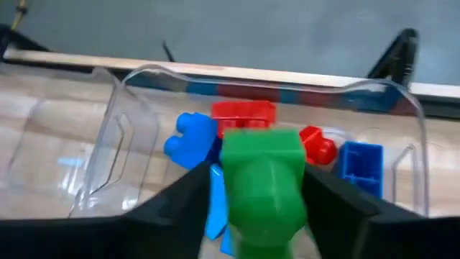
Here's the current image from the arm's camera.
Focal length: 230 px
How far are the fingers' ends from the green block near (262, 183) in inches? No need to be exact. Approximately 1 inch.
